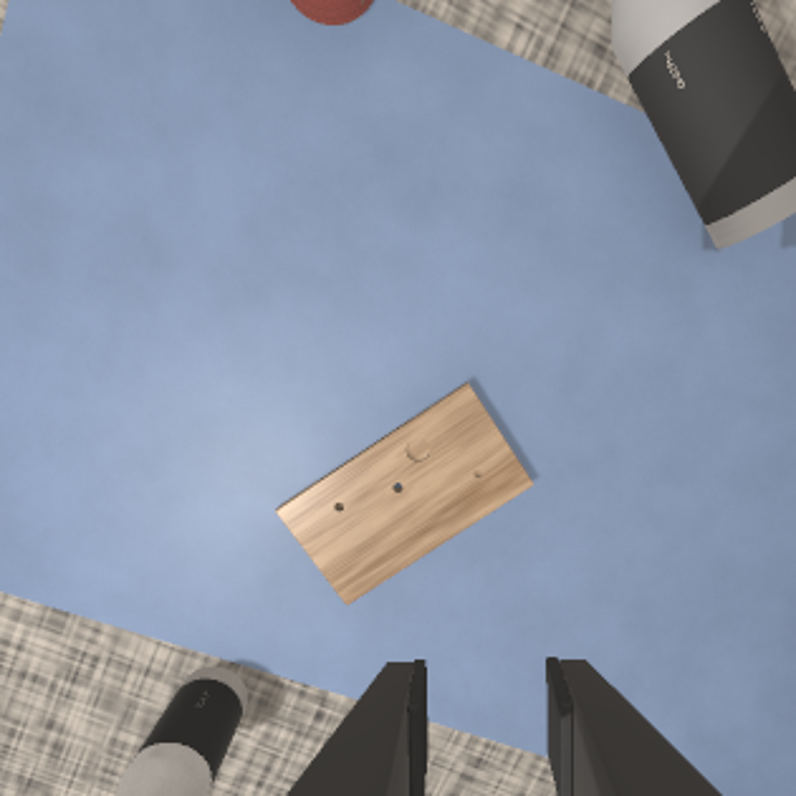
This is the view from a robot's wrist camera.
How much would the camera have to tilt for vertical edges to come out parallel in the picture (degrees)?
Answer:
84
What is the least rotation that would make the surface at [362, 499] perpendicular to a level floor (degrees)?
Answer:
90
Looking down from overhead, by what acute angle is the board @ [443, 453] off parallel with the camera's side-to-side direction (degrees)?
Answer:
34
